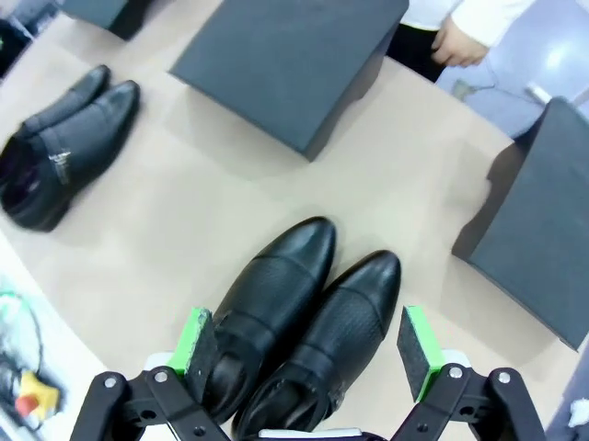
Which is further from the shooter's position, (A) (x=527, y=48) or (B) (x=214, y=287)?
(A) (x=527, y=48)

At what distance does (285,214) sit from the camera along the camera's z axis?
1.302 ft

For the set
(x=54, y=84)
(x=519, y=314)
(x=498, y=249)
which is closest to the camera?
(x=498, y=249)

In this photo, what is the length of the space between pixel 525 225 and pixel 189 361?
0.351 m

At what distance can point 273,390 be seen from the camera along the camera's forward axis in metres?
0.279

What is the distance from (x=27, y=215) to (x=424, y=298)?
1.728ft

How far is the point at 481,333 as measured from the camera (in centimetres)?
35.3

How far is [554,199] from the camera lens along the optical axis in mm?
293

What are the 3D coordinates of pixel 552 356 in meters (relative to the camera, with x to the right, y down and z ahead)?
(0.353, 0.177, 0.335)

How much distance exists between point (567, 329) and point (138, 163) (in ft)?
1.952

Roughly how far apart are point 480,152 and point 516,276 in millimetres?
184

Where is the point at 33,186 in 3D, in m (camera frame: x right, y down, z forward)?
(-0.344, -0.054, 0.341)

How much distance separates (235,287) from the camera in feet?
1.110

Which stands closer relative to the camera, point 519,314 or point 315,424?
point 315,424

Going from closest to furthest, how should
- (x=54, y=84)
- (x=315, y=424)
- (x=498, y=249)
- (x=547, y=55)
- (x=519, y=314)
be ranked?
1. (x=315, y=424)
2. (x=498, y=249)
3. (x=519, y=314)
4. (x=54, y=84)
5. (x=547, y=55)

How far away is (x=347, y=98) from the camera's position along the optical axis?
0.357m

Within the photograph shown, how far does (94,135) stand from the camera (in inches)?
15.14

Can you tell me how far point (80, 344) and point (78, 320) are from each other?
0.627ft

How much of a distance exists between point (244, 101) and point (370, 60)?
151 millimetres

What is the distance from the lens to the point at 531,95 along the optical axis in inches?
54.24

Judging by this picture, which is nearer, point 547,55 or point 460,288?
point 460,288

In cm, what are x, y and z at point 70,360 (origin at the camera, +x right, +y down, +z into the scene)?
(-44.0, 26.1, 51.1)

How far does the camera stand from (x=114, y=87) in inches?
15.97
